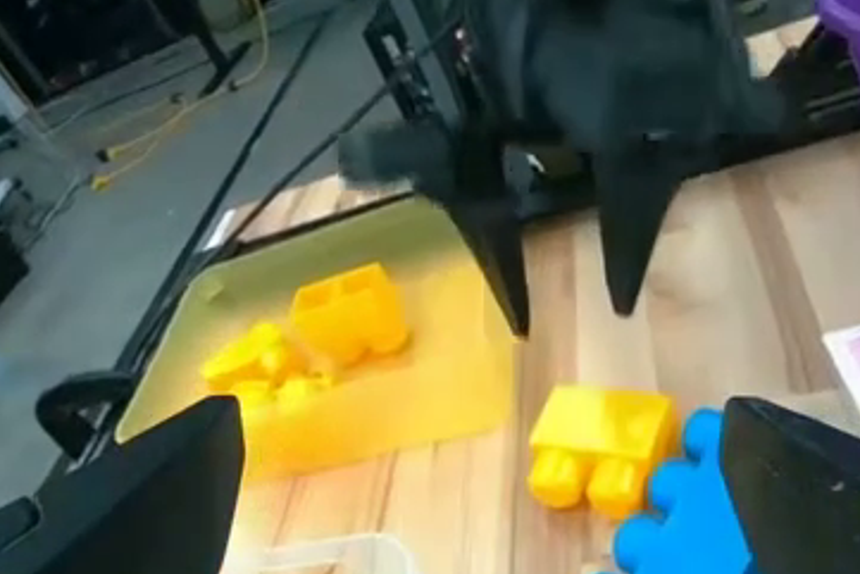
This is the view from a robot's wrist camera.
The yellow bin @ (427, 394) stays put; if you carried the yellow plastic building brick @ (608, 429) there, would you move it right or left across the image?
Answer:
left
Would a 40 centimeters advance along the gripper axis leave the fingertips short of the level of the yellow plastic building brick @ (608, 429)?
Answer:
no
